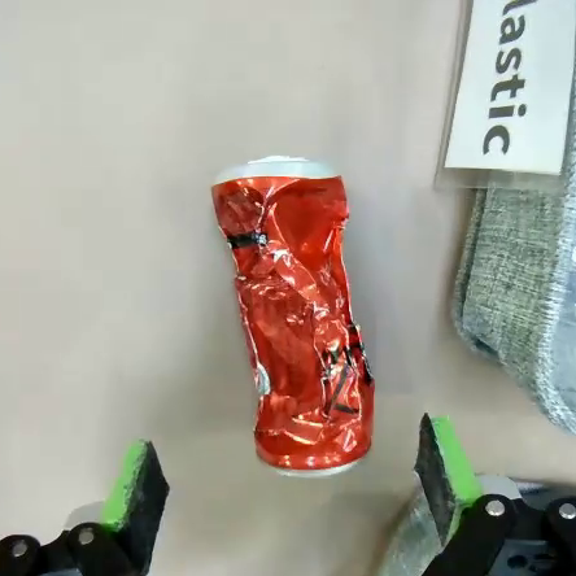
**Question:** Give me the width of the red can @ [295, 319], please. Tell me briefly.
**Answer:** 1.7 inches or so.

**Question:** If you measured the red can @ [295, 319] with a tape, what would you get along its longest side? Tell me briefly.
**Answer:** Somewhere around 4.8 inches.

